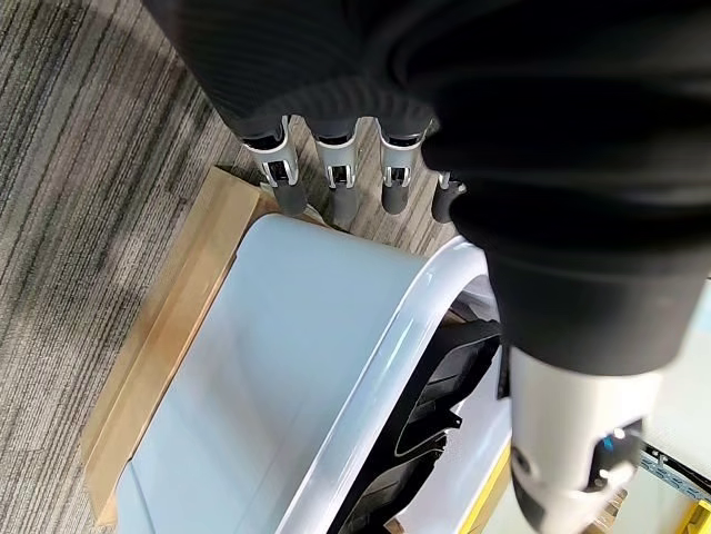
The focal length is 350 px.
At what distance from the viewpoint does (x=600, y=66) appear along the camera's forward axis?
4.2 cm

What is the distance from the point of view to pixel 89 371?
0.464 m

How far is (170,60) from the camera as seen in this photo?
0.405 metres

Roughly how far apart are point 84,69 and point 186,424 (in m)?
0.377

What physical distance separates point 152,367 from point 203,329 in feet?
0.315

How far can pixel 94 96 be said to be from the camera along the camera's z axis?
0.375m

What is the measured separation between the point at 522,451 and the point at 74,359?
0.553 meters

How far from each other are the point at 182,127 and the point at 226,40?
17.50 inches

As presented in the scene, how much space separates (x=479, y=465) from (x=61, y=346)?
0.573 metres

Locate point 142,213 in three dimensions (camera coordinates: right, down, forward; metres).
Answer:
(-0.277, -0.093, 0.441)

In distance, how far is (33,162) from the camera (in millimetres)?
362

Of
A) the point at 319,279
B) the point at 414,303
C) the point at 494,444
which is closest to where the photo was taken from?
the point at 414,303

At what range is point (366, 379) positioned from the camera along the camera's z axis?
187 mm

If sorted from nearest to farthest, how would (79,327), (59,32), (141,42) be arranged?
(59,32), (141,42), (79,327)

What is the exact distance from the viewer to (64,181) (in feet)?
1.258

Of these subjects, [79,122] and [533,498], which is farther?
[79,122]

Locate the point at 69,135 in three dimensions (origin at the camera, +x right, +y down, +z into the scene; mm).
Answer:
(-313, -162, 372)

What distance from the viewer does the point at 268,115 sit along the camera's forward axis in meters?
0.091

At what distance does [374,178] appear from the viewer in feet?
2.193

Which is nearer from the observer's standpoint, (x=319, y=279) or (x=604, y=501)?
(x=604, y=501)

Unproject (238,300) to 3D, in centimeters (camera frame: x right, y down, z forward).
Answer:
(-12.1, 1.4, 33.9)

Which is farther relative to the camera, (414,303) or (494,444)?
(494,444)

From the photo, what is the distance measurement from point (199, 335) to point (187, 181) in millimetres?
216
